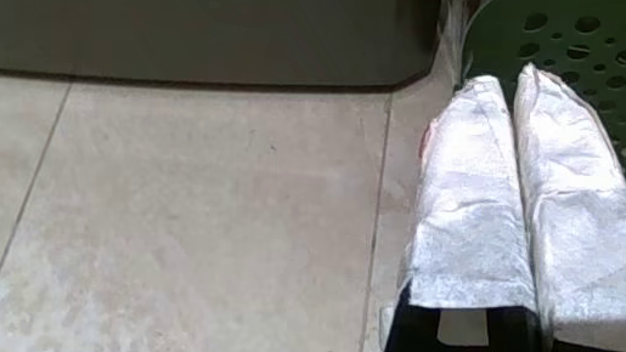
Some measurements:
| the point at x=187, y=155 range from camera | 81.5 cm |
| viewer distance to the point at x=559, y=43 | 56.0 cm |
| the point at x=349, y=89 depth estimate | 84.8 cm |
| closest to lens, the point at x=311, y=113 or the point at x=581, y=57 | the point at x=581, y=57 |
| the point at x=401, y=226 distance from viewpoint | 77.7 cm |
